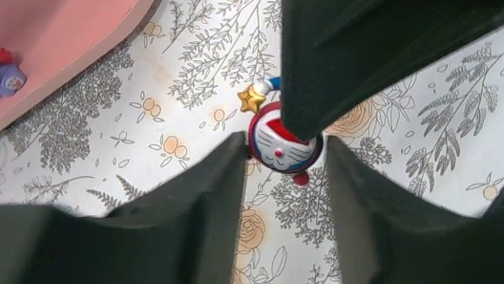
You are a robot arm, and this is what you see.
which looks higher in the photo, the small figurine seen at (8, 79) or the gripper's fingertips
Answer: the small figurine seen at (8, 79)
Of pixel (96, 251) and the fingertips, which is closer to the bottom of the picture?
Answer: pixel (96, 251)
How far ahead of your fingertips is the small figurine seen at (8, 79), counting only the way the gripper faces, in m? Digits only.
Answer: 0.096
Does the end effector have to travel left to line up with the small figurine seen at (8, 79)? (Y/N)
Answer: Y
